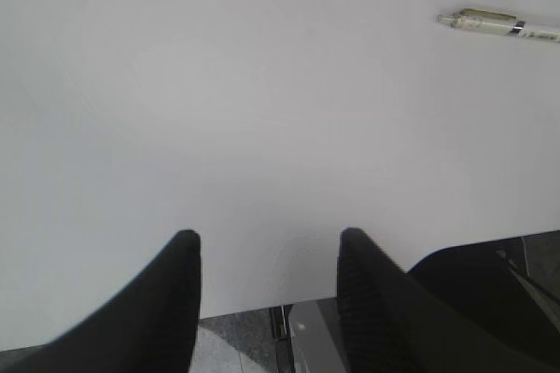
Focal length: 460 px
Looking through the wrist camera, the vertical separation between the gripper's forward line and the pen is 33 mm up.
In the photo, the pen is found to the right of the gripper.
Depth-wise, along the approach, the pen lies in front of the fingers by 251 mm.
